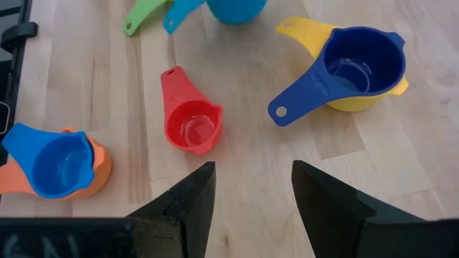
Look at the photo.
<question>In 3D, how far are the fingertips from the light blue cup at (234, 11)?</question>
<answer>around 0.227m</answer>
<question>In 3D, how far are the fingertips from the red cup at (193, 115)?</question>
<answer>around 0.165m</answer>
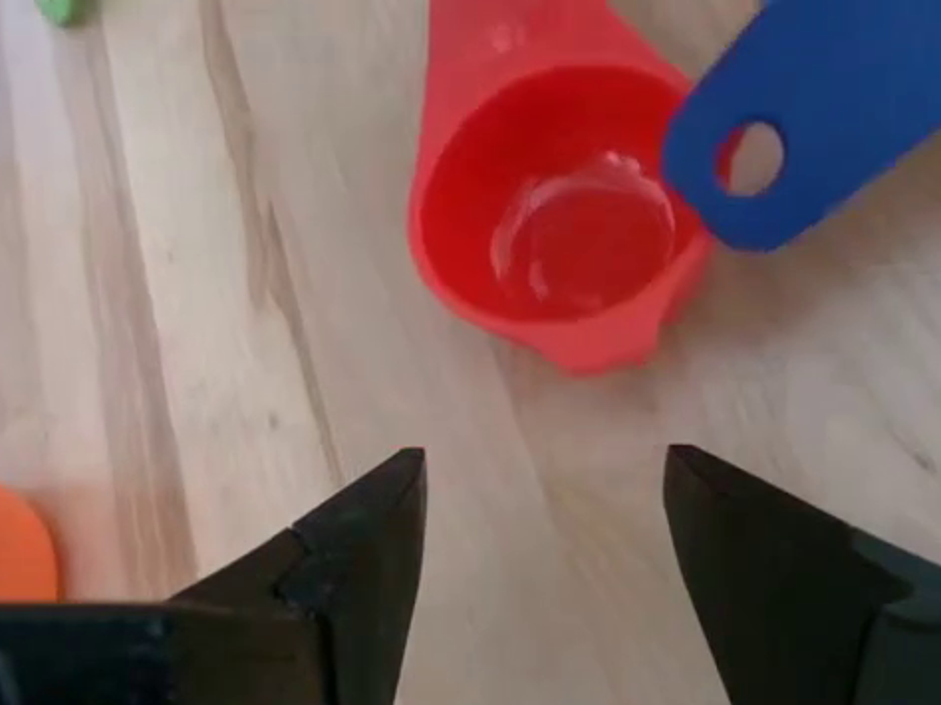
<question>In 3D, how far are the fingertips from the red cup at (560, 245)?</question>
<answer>around 0.053m</answer>
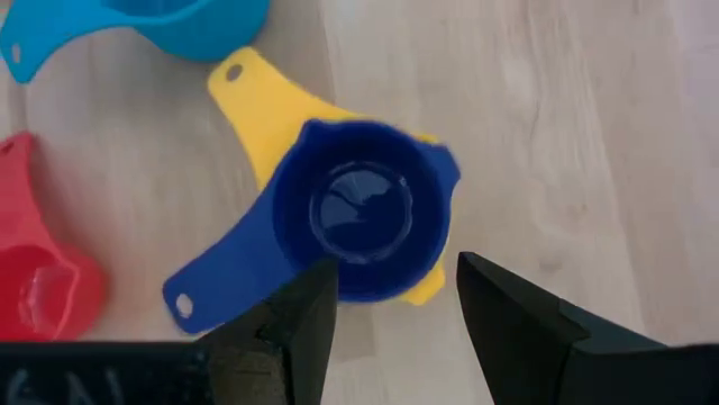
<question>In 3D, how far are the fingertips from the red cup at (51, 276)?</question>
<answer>around 0.203m</answer>
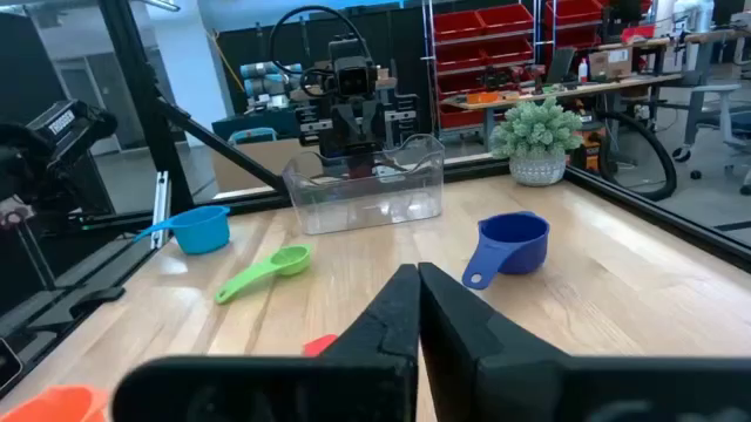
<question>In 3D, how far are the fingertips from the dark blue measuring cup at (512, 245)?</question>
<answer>around 0.305m</answer>
